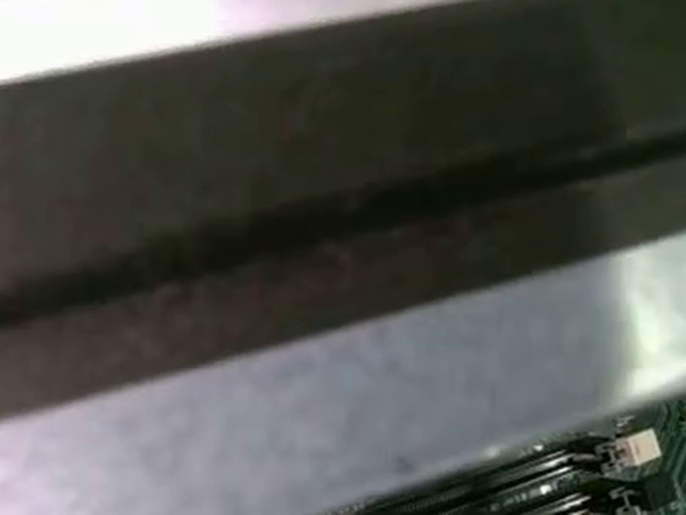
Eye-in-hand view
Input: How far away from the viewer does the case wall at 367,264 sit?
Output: 0.030 metres, roughly.
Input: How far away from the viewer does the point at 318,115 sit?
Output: 0.030 metres, roughly.
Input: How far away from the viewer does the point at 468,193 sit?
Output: 0.031 metres, roughly.
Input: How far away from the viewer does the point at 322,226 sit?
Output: 0.030 metres, roughly.
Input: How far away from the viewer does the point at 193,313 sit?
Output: 0.029 metres, roughly.
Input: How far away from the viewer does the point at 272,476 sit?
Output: 0.028 metres, roughly.
